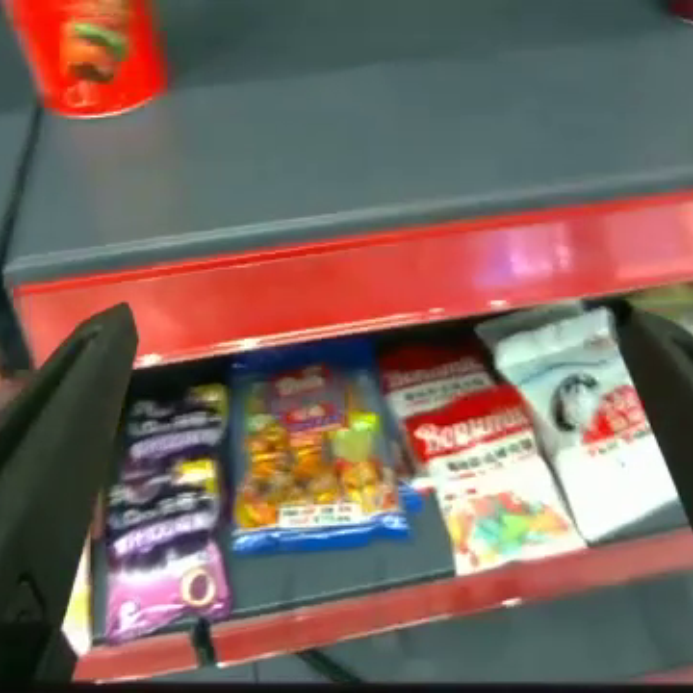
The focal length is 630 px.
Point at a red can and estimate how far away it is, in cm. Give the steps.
Location: (91, 45)
Edge pixels: (27, 58), (162, 58)
Span in pixels = 162 - 27 = 135 px
True span ≈ 6.6 cm
Distance from the camera = focal length * true span / span in pixels = 630 * 6.6 / 135 = 30.8 cm
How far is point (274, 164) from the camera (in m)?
0.284
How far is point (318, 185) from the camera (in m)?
0.271
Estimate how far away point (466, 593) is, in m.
0.579
